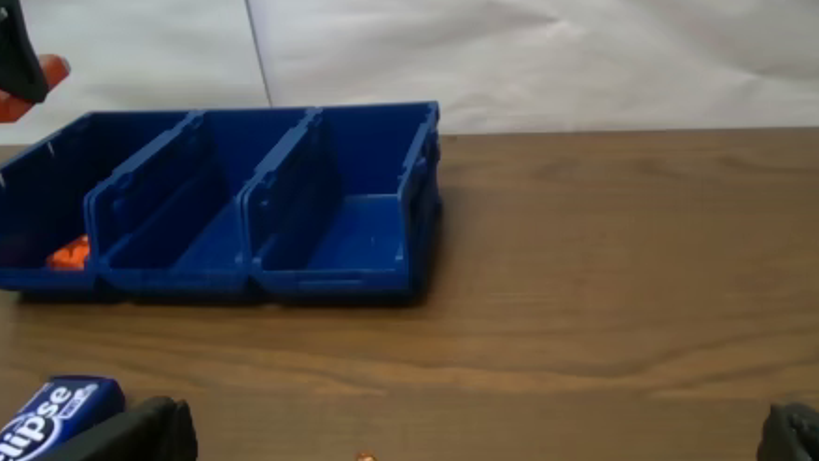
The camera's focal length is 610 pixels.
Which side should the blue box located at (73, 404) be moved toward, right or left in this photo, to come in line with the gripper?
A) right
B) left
A
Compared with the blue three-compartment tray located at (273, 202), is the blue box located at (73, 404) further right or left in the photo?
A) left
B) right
A
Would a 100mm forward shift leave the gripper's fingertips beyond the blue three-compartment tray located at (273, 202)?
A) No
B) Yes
A
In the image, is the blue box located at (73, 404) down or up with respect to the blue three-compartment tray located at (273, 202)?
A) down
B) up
A
